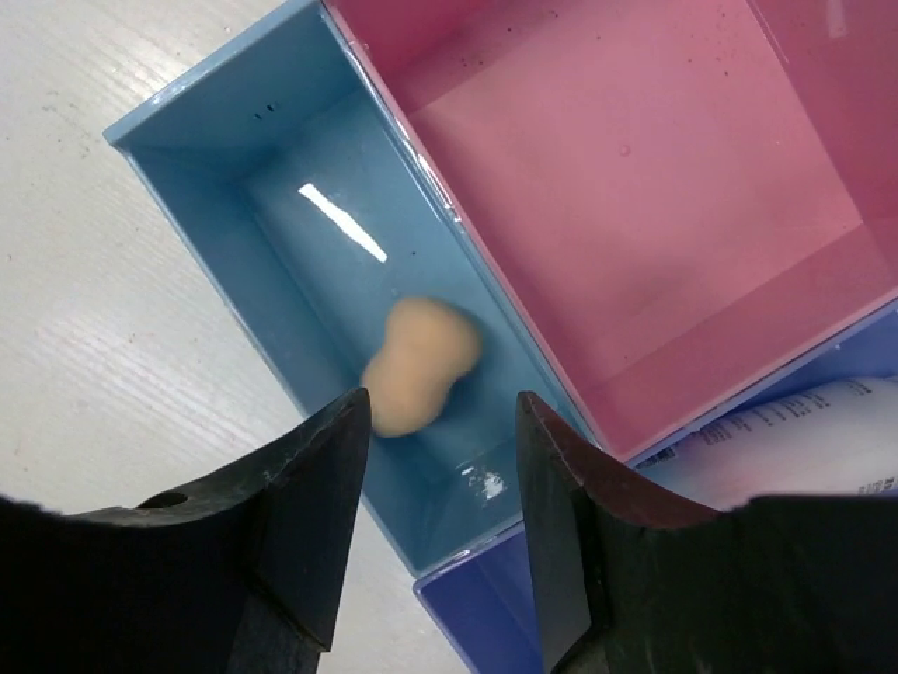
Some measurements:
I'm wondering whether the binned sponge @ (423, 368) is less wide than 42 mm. yep
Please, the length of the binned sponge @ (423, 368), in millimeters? 57 mm
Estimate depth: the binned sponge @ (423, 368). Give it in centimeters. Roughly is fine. 20 cm
